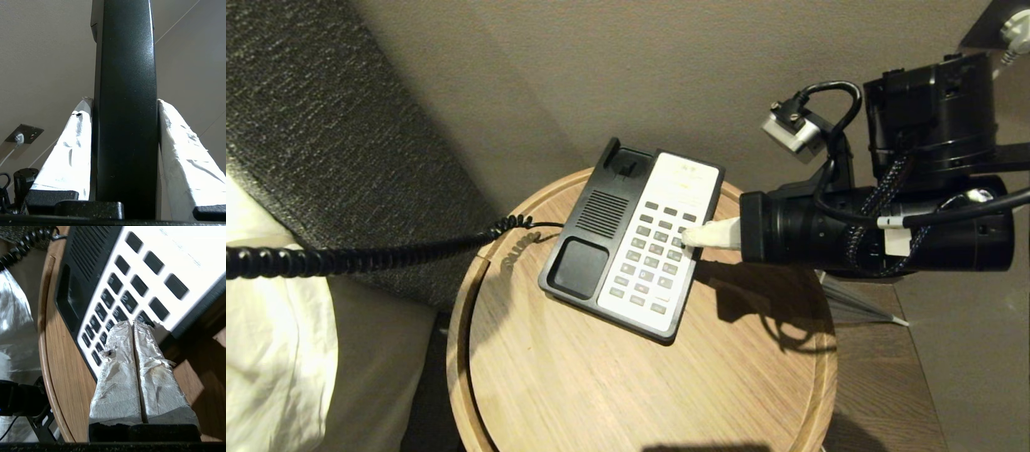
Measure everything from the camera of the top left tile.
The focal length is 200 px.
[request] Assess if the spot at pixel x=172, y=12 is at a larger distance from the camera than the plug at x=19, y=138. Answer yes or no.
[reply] yes
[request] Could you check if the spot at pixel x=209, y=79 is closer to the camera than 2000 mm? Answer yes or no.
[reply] yes
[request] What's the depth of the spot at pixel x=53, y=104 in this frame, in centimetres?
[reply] Estimated at 80.7 cm.
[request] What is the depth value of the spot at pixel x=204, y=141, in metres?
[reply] The spot at pixel x=204, y=141 sits about 0.946 m away.
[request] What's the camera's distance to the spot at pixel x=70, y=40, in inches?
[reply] Estimated at 24.3 in.
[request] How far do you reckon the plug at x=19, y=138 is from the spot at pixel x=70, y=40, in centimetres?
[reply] They're about 42.2 cm apart.
